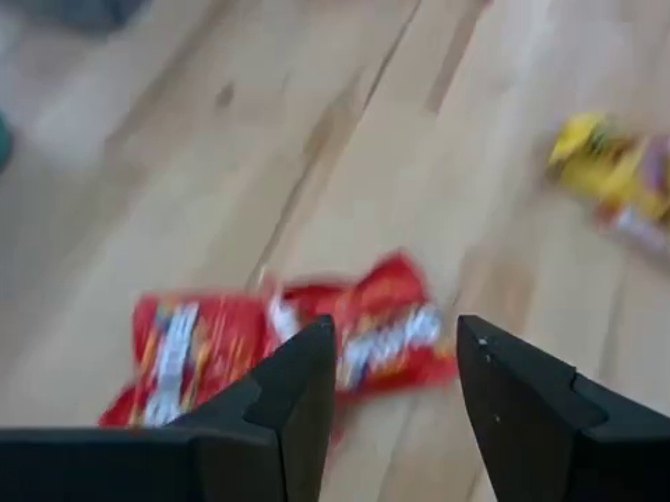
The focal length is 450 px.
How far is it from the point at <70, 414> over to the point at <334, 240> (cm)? 15.3
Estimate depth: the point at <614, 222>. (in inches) 10.0
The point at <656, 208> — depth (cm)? 24.8
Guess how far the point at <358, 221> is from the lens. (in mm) 256
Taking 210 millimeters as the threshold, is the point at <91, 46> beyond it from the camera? Yes.
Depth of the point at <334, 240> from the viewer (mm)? 252
